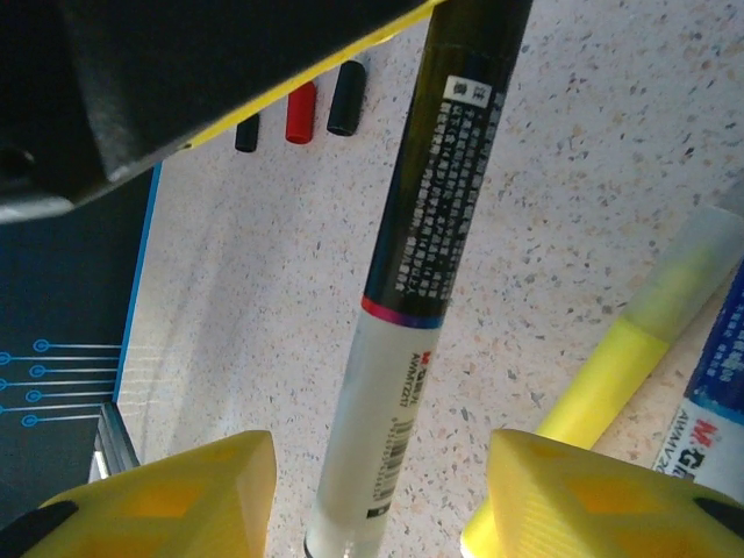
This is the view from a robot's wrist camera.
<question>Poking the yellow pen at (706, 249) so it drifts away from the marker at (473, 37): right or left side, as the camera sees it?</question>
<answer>Left</answer>
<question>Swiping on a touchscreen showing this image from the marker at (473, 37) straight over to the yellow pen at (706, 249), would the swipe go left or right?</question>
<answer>Right</answer>
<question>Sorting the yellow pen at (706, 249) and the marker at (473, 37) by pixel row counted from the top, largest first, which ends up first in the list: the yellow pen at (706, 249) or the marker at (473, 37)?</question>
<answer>The yellow pen</answer>
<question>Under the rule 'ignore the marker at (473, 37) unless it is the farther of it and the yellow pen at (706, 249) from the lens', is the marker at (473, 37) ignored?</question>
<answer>Yes</answer>
